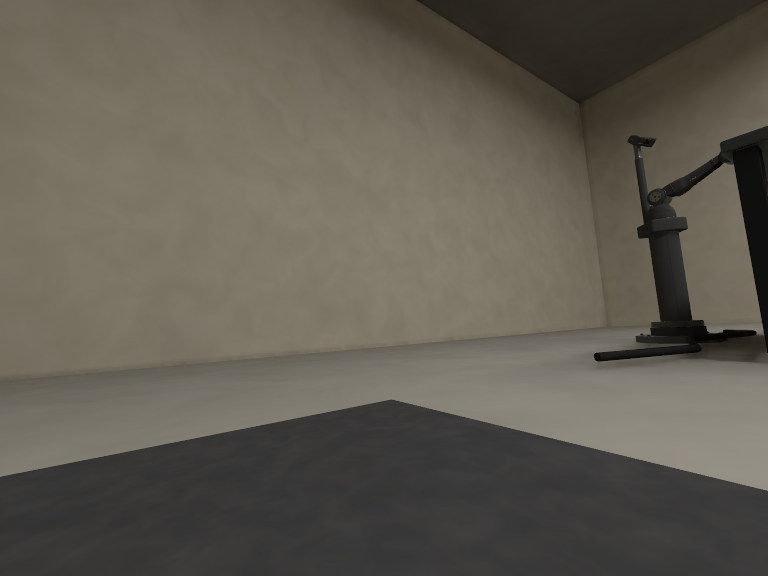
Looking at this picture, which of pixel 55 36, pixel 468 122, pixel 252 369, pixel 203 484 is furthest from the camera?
pixel 468 122

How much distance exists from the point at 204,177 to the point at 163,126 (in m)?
0.472

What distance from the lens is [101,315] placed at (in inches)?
94.51

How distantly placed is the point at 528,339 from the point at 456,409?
3110 mm

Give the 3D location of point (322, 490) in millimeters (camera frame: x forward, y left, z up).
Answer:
(394, 70, -232)

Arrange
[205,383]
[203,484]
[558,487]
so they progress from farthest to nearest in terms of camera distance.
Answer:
[205,383] > [203,484] > [558,487]

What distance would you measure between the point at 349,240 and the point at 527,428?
10.268ft

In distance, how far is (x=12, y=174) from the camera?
2238 mm

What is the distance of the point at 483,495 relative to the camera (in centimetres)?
36.3

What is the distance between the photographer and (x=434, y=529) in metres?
0.307

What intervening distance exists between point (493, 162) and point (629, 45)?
320.4cm

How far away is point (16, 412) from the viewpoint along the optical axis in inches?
41.73

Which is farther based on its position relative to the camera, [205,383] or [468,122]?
[468,122]

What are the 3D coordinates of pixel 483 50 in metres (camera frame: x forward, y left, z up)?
(5.426, -1.571, 3.750)

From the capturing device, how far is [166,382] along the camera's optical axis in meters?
1.604

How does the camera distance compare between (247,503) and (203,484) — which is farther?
(203,484)

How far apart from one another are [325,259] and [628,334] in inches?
126.00

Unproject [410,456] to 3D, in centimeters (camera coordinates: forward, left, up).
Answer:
(48.3, -3.7, -23.7)

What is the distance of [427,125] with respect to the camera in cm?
449.3

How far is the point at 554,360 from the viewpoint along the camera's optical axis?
1.660 metres

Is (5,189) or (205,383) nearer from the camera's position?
(205,383)

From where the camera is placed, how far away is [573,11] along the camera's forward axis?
4.975m

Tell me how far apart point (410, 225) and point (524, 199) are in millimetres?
2519
